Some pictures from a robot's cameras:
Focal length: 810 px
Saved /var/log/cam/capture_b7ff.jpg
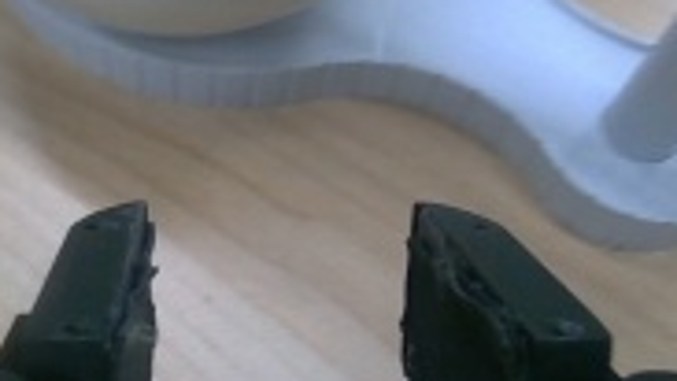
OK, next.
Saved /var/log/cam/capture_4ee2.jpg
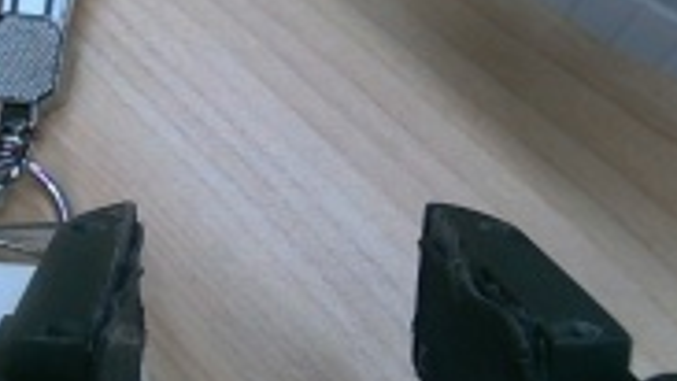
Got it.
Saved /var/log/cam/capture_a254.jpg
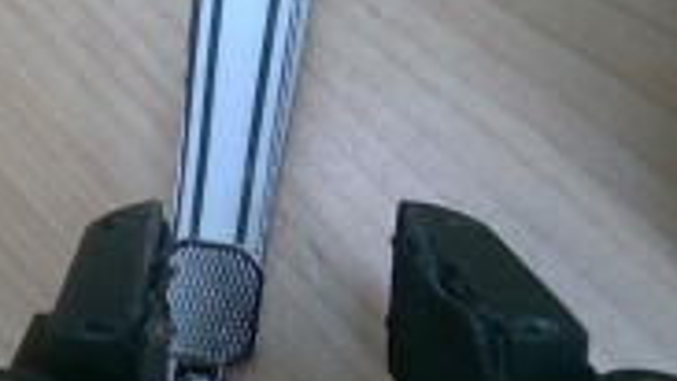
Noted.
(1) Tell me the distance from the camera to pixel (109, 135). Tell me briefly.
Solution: Estimated at 0.133 metres.
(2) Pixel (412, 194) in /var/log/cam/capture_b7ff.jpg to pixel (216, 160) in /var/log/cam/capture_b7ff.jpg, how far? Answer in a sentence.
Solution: It comes to 0.053 metres.
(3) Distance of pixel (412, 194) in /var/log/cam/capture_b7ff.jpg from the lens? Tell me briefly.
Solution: About 0.219 metres from the camera.
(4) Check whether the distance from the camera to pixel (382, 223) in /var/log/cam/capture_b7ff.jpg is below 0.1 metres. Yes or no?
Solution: no
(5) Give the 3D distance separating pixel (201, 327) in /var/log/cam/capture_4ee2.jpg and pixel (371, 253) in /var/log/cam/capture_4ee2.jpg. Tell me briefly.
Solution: roughly 0.035 metres
